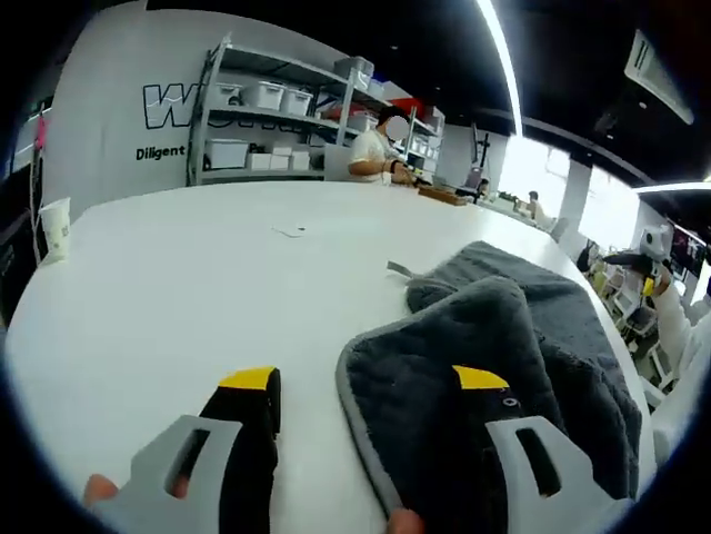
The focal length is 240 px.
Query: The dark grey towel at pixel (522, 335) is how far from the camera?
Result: 12 cm
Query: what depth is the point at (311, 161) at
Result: 259 cm
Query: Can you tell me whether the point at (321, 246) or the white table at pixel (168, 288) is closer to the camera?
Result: the white table at pixel (168, 288)
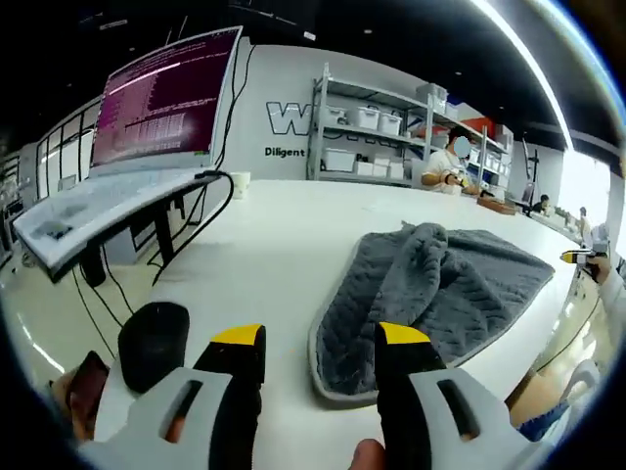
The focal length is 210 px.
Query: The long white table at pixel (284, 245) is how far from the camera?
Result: 36 cm
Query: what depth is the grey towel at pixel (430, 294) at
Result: 19 cm
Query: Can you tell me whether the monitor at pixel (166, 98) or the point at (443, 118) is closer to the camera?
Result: the monitor at pixel (166, 98)
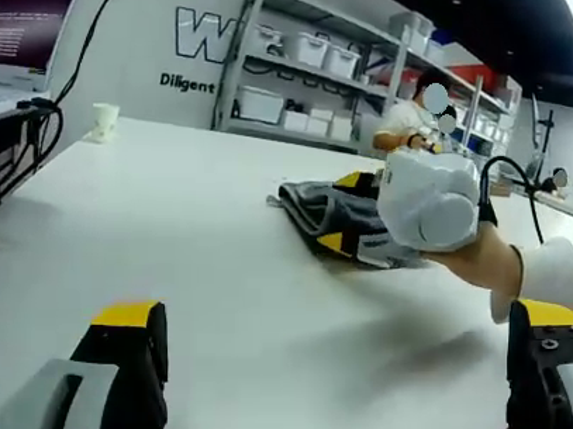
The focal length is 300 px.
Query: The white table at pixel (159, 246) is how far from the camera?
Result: 29 cm
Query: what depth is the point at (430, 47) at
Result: 268 cm
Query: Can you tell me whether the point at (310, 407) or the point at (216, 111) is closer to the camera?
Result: the point at (310, 407)
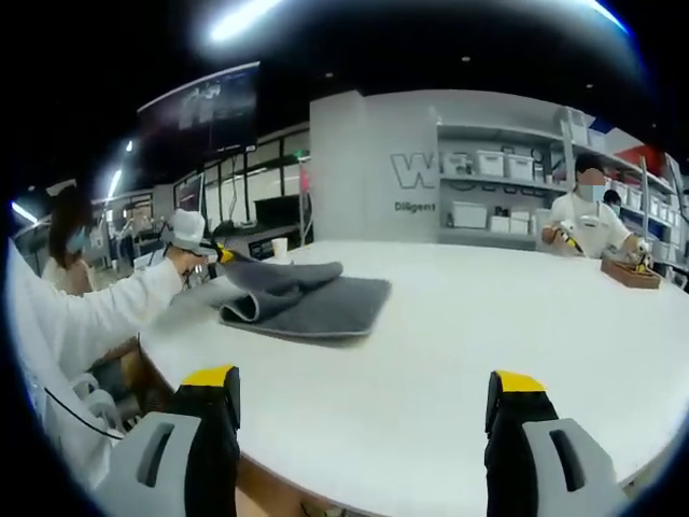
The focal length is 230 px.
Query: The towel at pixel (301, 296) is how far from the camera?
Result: 54 cm
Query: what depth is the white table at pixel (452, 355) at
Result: 31 cm
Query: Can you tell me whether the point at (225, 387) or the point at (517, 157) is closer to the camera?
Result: the point at (225, 387)
